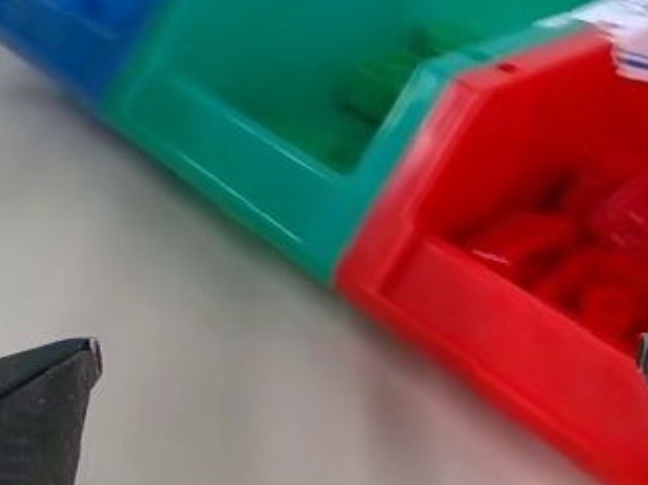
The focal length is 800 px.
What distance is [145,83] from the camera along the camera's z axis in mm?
276

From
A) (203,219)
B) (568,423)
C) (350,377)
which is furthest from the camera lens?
(203,219)

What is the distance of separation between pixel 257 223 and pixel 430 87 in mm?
65

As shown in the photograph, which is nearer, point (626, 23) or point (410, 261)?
point (410, 261)

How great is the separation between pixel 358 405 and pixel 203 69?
142 millimetres

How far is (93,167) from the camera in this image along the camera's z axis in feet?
1.015

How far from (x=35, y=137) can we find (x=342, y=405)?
0.611 feet

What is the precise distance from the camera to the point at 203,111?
0.859 ft

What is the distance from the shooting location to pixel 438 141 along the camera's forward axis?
21.5 cm

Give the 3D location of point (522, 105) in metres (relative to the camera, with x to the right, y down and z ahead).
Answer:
(0.057, -0.039, 0.228)

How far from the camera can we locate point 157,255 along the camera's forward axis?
0.267m

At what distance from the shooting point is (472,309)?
20.5 centimetres

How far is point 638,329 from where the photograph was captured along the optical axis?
20.2cm

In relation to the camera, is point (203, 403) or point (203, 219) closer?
point (203, 403)

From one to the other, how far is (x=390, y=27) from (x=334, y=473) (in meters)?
0.222

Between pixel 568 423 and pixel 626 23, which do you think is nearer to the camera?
pixel 568 423

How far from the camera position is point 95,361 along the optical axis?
0.320ft

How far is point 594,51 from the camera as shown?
24.6 centimetres

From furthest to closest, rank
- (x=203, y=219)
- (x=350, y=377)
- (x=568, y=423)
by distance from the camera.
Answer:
(x=203, y=219) → (x=350, y=377) → (x=568, y=423)

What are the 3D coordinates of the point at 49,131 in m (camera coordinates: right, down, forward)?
(-0.113, -0.046, 0.331)

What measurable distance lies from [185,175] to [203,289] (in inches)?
1.51

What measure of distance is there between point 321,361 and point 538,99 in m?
0.099

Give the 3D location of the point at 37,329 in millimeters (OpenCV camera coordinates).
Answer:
(-86, 26, 236)
